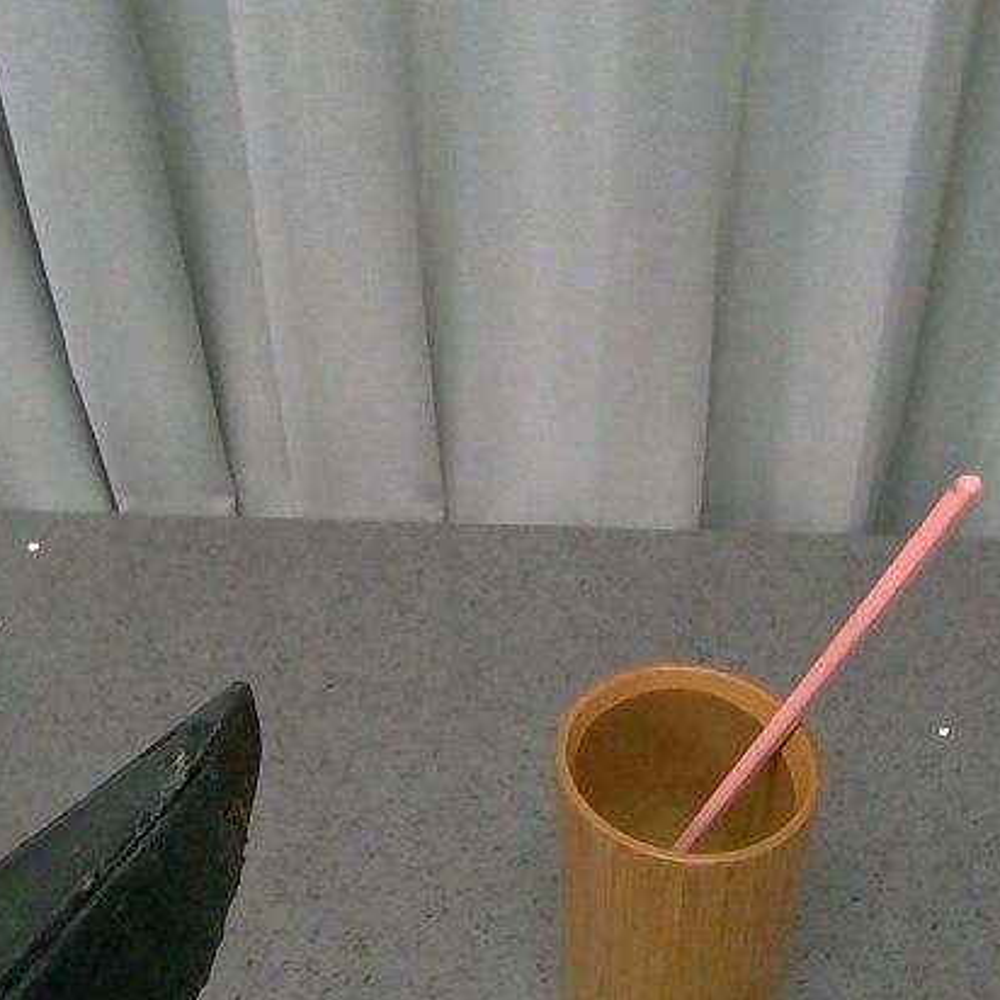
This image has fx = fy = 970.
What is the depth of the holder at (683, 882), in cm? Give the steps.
Physical size ≈ 7.4 cm
Edge pixels: (561, 864), (807, 864)
Apparent size = 807 − 561 = 246 px
Depth = focal length × physical size / apparent size = 970 × 7.4 / 246 = 29.2 cm
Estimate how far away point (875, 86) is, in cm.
51.5
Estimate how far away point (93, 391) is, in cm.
59.3
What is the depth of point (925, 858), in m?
0.419
